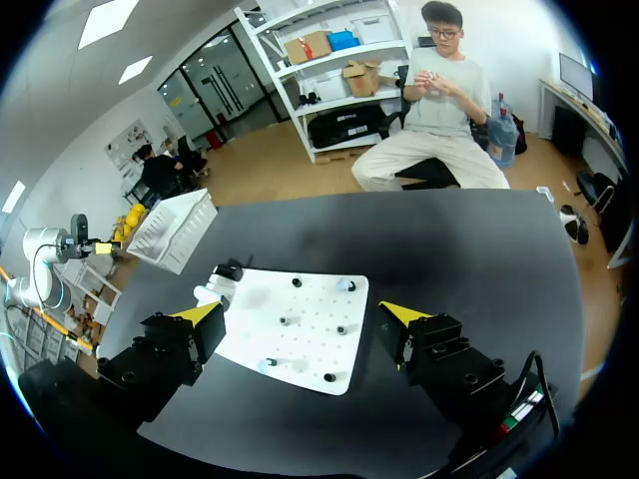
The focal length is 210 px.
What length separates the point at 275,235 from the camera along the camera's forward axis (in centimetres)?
41.0

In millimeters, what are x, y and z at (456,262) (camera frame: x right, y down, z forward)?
(202, 41, 233)

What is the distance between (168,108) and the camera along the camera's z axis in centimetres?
353.0

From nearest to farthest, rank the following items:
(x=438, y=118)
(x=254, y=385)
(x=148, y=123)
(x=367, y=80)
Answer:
1. (x=254, y=385)
2. (x=438, y=118)
3. (x=367, y=80)
4. (x=148, y=123)

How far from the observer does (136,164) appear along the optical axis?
8.831ft

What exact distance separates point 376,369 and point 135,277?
2.568ft

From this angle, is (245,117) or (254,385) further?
(245,117)

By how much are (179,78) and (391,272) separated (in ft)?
17.11

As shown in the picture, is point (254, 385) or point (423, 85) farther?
point (423, 85)

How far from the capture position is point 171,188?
87.16 inches

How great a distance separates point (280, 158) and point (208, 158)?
2.53 metres

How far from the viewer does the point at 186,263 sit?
18.61 inches

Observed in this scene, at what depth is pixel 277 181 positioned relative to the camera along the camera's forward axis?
2.12m

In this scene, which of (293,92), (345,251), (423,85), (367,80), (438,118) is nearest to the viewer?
(345,251)

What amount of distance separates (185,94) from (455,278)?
206.17 inches

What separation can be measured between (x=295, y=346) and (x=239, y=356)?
0.09 metres

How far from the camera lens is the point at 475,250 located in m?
0.23

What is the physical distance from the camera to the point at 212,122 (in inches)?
151.32

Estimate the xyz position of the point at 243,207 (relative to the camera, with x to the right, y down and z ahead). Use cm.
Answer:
(-16.9, -6.7, 53.2)

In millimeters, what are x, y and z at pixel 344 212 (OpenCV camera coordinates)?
(67, -37, 379)

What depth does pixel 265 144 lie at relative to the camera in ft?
10.09

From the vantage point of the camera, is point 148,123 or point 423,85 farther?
point 148,123

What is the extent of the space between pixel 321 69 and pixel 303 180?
1111mm
